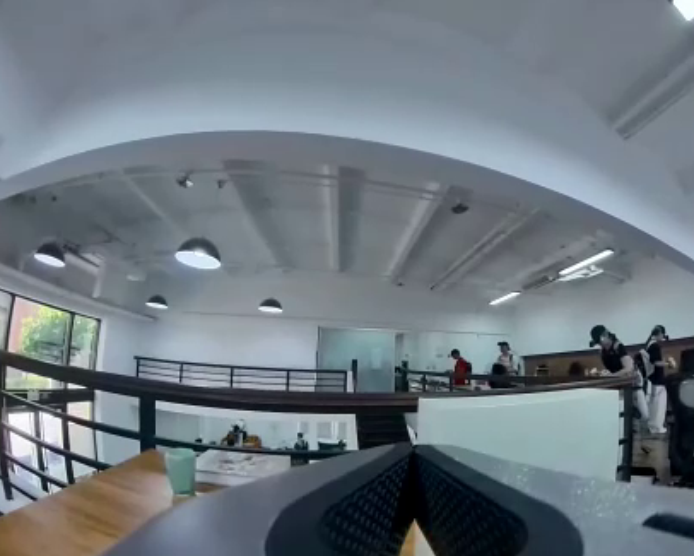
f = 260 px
<question>distance camera the spot at (474, 216)
Options: 283 cm | 402 cm</question>
<answer>402 cm</answer>
<question>Depth of the spot at (366, 149) from the viewer?
Options: 130 cm | 65 cm | 258 cm | 515 cm</question>
<answer>130 cm</answer>
<question>Okay, the spot at (604, 130) versus the spot at (337, 154): which one's closer to the camera?
Options: the spot at (604, 130) | the spot at (337, 154)</question>
<answer>the spot at (337, 154)</answer>
<question>What's the camera depth reading for the spot at (534, 93)?
Options: 92 cm | 507 cm | 163 cm | 287 cm</question>
<answer>163 cm</answer>
<question>camera to the spot at (424, 224) distance pls
Options: 448 cm | 116 cm | 228 cm</question>
<answer>448 cm</answer>
<question>Is the spot at (416, 112) more than 200 cm from where the picture was taken?
Options: Yes | No</question>
<answer>No</answer>
<question>What distance separates the spot at (604, 130) from the spot at (474, 216)?
Options: 246 cm | 388 cm</question>
<answer>246 cm</answer>
